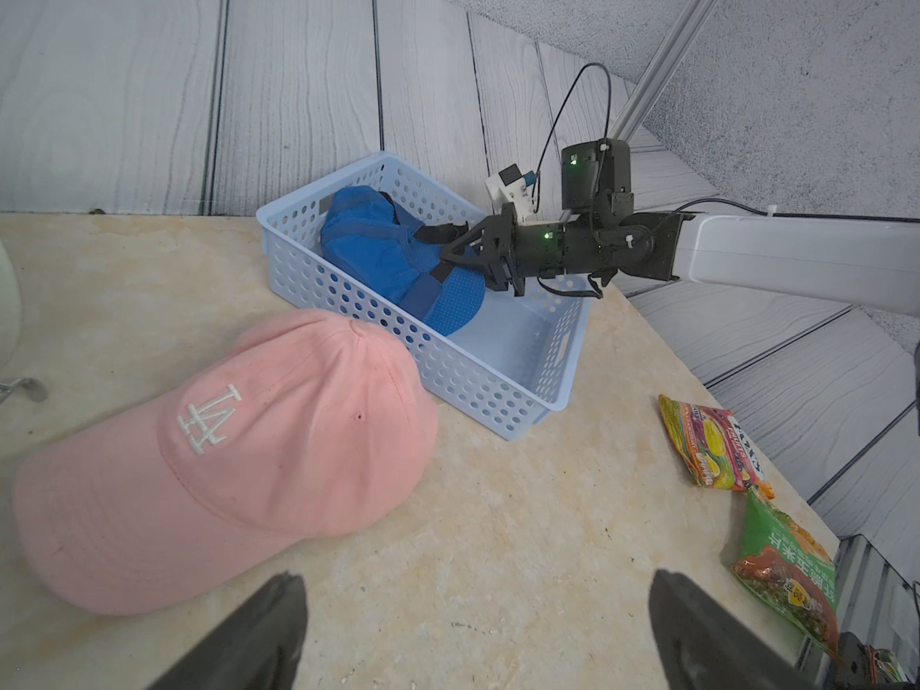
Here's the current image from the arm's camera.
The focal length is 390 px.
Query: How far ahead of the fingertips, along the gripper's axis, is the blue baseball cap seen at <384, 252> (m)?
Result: ~0.372 metres
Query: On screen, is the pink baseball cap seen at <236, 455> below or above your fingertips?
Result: above
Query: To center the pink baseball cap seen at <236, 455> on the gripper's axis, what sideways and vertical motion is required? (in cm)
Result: left 13.6 centimetres and down 5.9 centimetres
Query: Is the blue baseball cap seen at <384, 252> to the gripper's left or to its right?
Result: left
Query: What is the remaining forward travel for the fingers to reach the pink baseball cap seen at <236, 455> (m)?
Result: ~0.119 metres
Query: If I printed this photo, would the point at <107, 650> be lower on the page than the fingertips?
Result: yes
